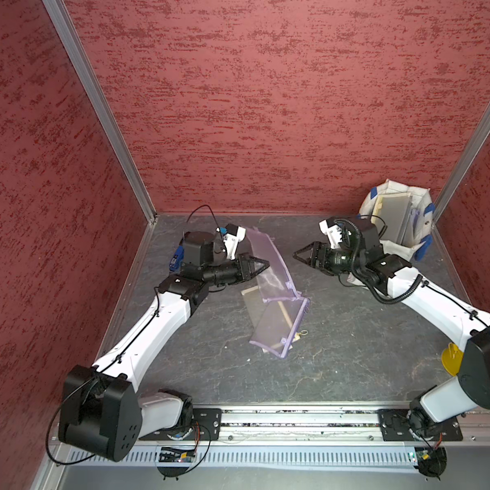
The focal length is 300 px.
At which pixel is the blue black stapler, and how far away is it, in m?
(177, 259), 1.046 m
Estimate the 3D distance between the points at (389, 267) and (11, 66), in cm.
89.1
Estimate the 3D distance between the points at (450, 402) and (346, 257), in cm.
35.2
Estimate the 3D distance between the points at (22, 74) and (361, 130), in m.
0.89
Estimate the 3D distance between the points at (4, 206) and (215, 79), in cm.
59.7
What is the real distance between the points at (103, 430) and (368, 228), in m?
0.57
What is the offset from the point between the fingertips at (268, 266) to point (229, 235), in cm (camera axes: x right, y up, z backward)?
-9.3, 8.0, 4.9
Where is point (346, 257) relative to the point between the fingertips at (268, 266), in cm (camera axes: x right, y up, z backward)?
19.2, 2.8, 5.1
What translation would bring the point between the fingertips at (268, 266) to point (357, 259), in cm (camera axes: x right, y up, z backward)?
20.1, 2.6, 11.3
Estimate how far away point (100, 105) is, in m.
0.89
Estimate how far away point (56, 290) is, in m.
0.74
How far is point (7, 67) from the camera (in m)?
0.61
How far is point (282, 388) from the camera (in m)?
0.81
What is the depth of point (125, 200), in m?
1.08
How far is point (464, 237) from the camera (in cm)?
108.4
